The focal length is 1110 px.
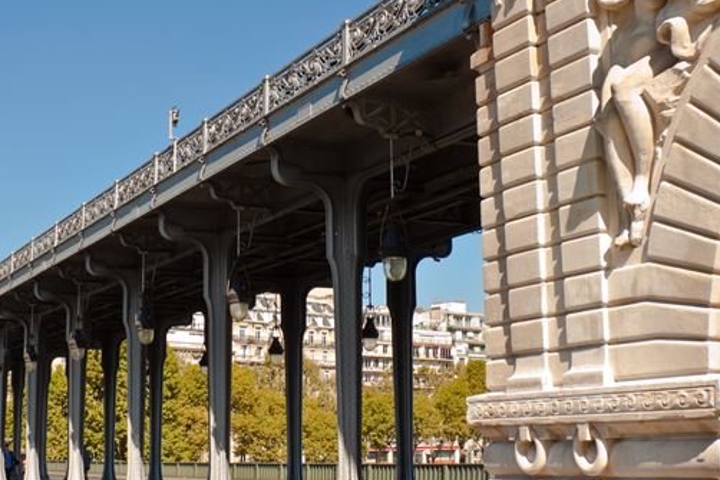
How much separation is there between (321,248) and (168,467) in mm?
33835

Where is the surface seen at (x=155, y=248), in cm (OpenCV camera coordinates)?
(-516, 22, 2783)

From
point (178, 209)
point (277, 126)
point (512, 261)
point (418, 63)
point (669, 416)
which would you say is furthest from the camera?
point (178, 209)

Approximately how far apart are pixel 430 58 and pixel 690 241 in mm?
5942

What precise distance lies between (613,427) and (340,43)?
8.67 m

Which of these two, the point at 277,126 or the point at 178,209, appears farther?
the point at 178,209

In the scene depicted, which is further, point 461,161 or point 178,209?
point 178,209

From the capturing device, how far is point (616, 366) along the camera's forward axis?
36.1ft

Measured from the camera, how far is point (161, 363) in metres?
40.1

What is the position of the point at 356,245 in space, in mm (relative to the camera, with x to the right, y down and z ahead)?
(-70, 101, 19805)

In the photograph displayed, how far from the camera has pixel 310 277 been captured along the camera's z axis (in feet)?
102

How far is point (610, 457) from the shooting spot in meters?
10.9

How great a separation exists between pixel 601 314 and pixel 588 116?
6.77 feet

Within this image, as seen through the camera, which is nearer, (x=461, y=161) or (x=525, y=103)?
(x=525, y=103)

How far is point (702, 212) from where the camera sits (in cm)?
1040

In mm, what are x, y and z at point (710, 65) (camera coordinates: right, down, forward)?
(3246, -1623, 10363)

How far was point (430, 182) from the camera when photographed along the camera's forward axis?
21.4 metres

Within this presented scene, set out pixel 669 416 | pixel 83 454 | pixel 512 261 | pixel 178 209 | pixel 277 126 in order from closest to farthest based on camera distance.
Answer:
pixel 669 416
pixel 512 261
pixel 277 126
pixel 178 209
pixel 83 454

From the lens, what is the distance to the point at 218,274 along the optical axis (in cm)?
2500

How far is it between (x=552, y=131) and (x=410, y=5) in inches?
176

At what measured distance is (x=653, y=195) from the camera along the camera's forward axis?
35.4 feet

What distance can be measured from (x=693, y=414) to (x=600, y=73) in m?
3.68

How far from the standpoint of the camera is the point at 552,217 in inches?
473
